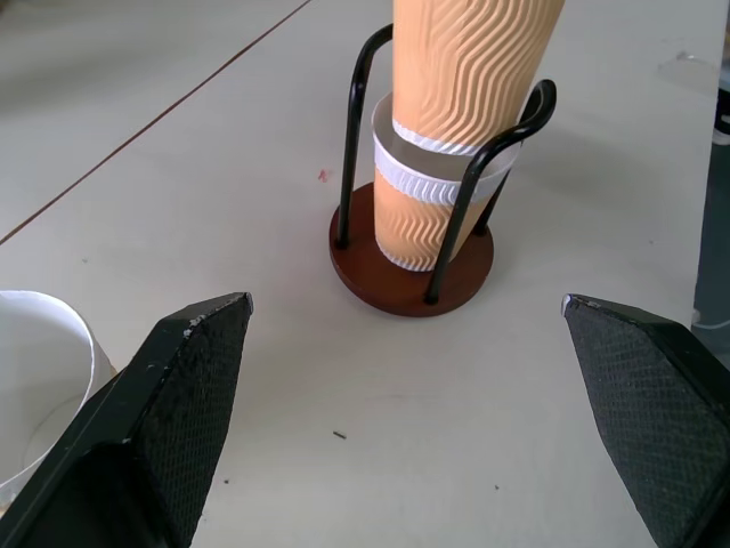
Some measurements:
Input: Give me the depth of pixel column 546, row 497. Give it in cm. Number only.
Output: 21.3
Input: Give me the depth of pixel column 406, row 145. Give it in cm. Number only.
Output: 19.8
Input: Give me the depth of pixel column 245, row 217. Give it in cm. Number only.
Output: 29.2
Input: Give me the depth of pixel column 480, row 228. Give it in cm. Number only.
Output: 27.9
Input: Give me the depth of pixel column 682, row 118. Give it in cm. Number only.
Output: 39.3
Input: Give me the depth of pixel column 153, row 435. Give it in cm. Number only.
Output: 6.0
